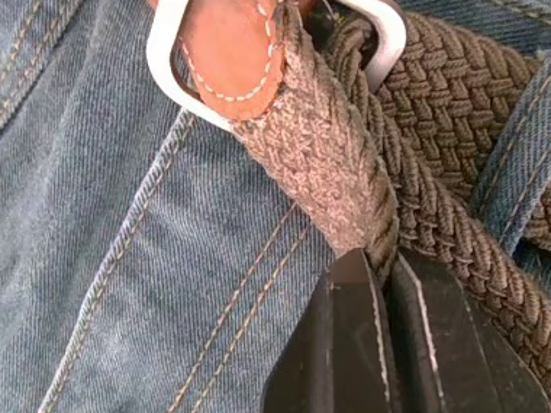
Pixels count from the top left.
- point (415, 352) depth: 7cm
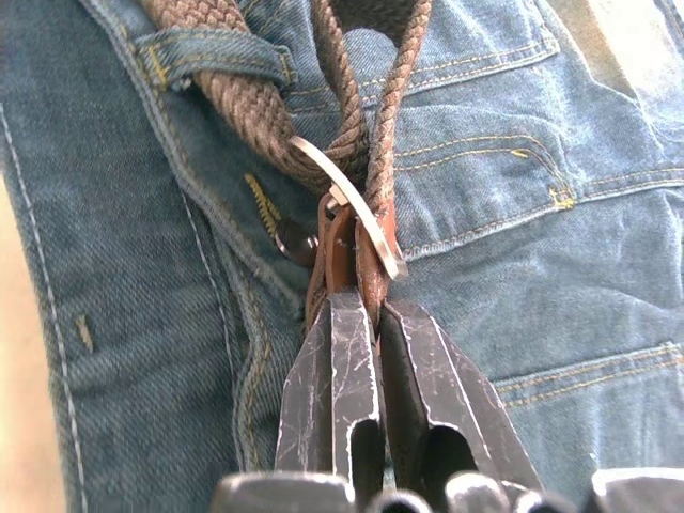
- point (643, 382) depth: 19cm
